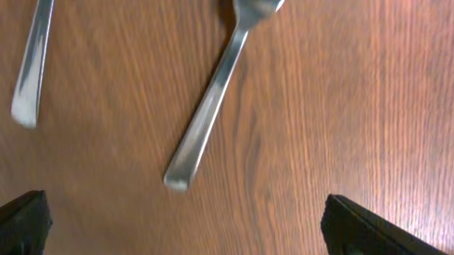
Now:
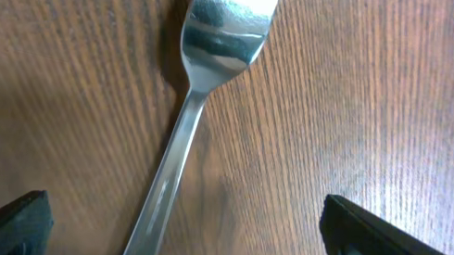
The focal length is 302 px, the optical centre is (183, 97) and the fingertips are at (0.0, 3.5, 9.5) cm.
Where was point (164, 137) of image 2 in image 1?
[214, 64]
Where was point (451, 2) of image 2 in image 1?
out of view
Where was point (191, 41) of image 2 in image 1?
out of view
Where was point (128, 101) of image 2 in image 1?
[193, 35]
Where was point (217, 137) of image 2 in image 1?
[253, 68]
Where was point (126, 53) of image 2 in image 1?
[196, 0]
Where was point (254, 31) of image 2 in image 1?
out of view
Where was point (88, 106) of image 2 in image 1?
[166, 37]
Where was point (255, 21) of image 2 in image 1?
out of view
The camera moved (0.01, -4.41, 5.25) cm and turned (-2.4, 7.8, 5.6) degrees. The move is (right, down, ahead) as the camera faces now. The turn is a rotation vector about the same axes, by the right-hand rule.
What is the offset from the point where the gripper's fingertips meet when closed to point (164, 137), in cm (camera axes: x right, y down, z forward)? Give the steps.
Same point in image 1: (214, 64)
Lens distortion: small
With the camera's turn undone = (214, 64) rotated by (2.4, -7.8, -5.6) degrees = (169, 50)
Disparity in y = 50 − 137 = -87 px
Pixels from centre = 50 − 97 = -47 px
Depth = (focal length × move down − pixels from centre × move ahead) / disparity = (302 × (-4.41) − (-47) × 5.25) / (-87) = (-1331.82 − (-246.75)) / (-87) = -1085.07 / (-87) = 12.5 cm
Right of the camera = (x − centre x) × depth / focal length = (164 − 183) × 12.5 / 302 = -0.8 cm
Down from the camera = (y − centre y) × depth / focal length = (137 − 97) × 12.5 / 302 = 1.7 cm
Offset = (right, down, depth) − fingertips = (-0.8, 1.7, 12.5) − (0.0, 3.5, 9.5) = (-0.8, -1.8, 3.0) cm
Between the fingers? no
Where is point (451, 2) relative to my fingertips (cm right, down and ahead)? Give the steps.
Same point in image 1: out of view, so can't triangulate
Depth ≈ 11.1 cm
Right of the camera = (x − centre x) × depth / focal length = (451 − 183) × 11.1 / 302 = 9.9 cm
Down from the camera = (y − centre y) × depth / focal length = (2 − 97) × 11.1 / 302 = -3.5 cm
Offset = (right, down, depth) − fingertips = (9.9, -3.5, 11.1) − (0.0, 3.5, 9.5) = (9.9, -7.0, 1.6) cm
Between the fingers? no
